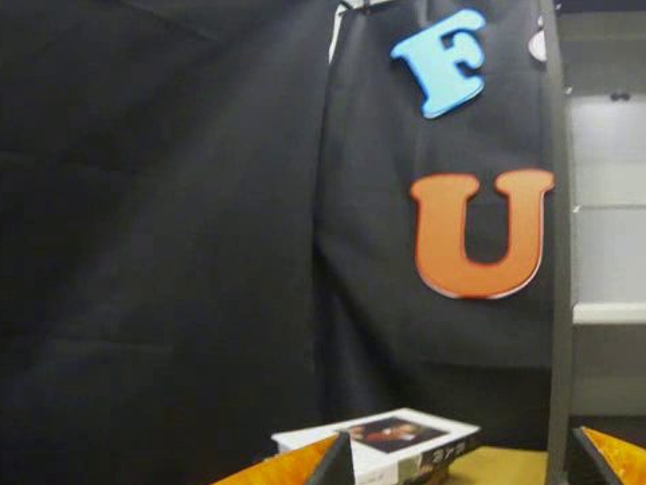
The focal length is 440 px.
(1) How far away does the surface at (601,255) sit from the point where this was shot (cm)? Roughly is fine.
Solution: 52 cm
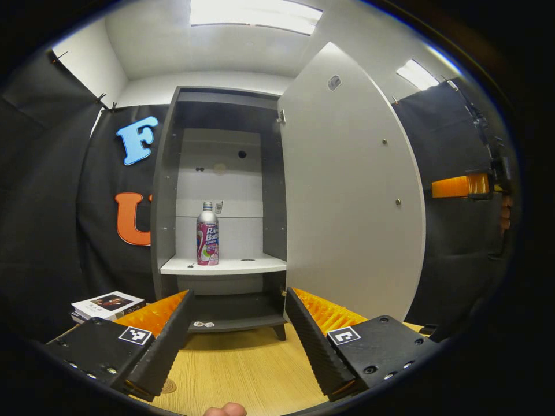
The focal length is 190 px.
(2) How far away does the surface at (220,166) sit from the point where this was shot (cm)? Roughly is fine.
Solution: 70 cm
